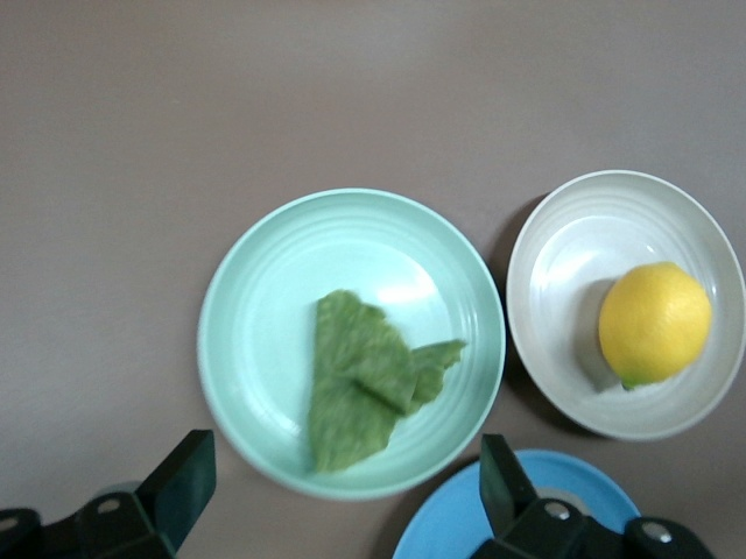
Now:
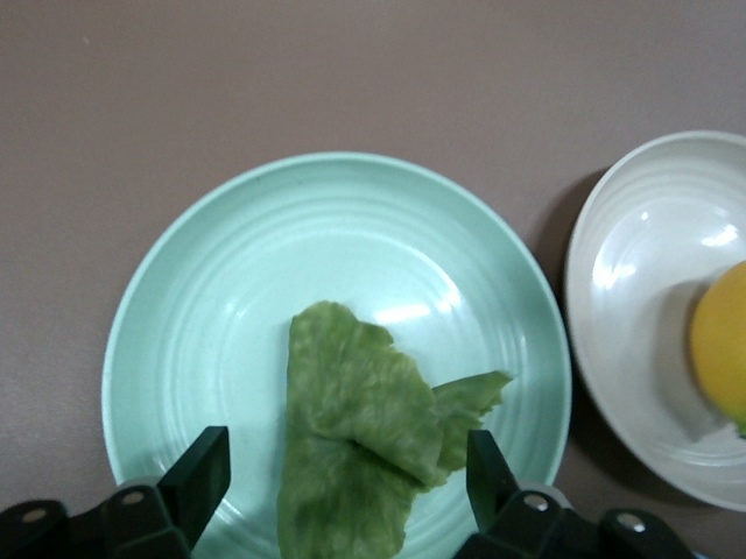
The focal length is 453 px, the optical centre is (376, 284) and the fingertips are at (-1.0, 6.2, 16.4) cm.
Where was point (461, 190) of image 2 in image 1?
[435, 214]
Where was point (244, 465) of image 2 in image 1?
[286, 394]
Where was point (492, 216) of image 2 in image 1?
[457, 233]
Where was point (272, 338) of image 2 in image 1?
[305, 313]
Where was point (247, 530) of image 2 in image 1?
[289, 435]
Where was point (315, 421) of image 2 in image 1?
[332, 367]
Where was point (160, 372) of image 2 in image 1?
[233, 333]
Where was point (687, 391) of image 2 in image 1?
[596, 358]
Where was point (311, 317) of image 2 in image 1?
[331, 300]
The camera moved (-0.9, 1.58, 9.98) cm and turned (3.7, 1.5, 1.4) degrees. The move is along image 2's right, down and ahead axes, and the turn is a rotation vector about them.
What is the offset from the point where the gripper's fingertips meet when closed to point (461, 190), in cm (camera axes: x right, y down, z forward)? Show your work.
Match in image 1: (435, 214)
Lens distortion: small
Corrected for the turn = (435, 214) rotated by (-3.7, -1.5, -1.4) degrees = (421, 243)
Disparity in y = 243 - 190 = 53 px
Pixels from centre = 243 - 284 = -41 px
Depth = (focal length * move down - pixels from centre * move ahead) / disparity = (453 * 1.58 - (-41) * 9.98) / 53 = (715.74 - (-409.18)) / 53 = 1124.92 / 53 = 21.2 cm
Right of the camera = (x - centre x) * depth / focal length = (461 - 376) * 21.2 / 453 = 4.0 cm
Down from the camera = (y - centre y) * depth / focal length = (190 - 284) * 21.2 / 453 = -4.4 cm
Offset = (right, down, depth) - fingertips = (4.0, -4.4, 21.2) - (-1.0, 6.2, 16.4) = (5.0, -10.6, 4.8) cm
Would closing now pinch that exact spot? no
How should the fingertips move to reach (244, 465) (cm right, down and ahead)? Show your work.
Match in image 1: (286, 394)
Lens distortion: small
Corrected for the turn = (286, 394) rotated by (-3.7, -1.5, -1.4) degrees = (275, 429)
Disparity in y = 429 - 465 = -36 px
Pixels from centre = 429 - 284 = 145 px
Depth = (focal length * move down - pixels from centre * move ahead) / disparity = (453 * 1.58 - 145 * 9.98) / (-36) = (715.74 - 1447.1) / (-36) = -731.36 / (-36) = 20.3 cm
Right of the camera = (x - centre x) * depth / focal length = (244 - 376) * 20.3 / 453 = -5.9 cm
Down from the camera = (y - centre y) * depth / focal length = (465 - 284) * 20.3 / 453 = 8.1 cm
Offset = (right, down, depth) - fingertips = (-5.9, 8.1, 20.3) - (-1.0, 6.2, 16.4) = (-4.9, 1.9, 3.9) cm
Would closing now pinch that exact spot? no
